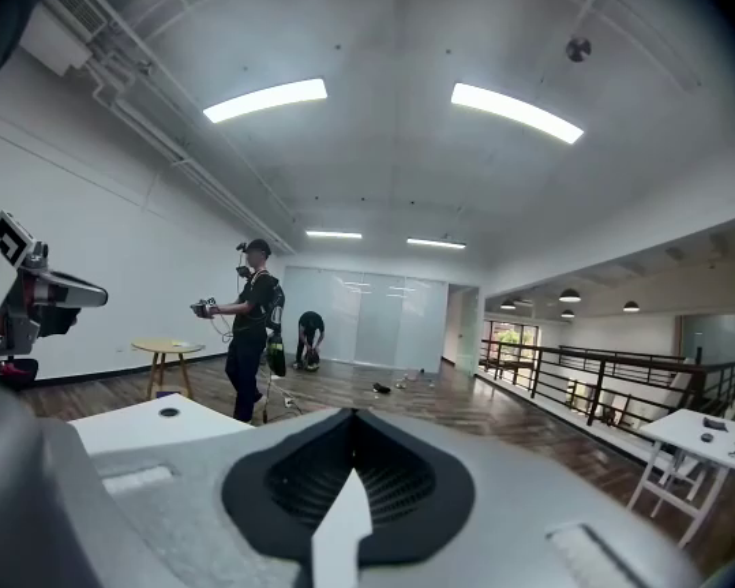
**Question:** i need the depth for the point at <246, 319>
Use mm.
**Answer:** 1380 millimetres.

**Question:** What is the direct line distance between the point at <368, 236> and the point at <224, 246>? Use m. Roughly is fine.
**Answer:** 3.04 metres.

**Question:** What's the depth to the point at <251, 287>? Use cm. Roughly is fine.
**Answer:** 142 centimetres.

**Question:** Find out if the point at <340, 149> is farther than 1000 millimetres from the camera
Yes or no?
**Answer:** Yes.

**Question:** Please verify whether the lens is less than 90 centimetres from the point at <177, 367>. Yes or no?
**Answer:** No.

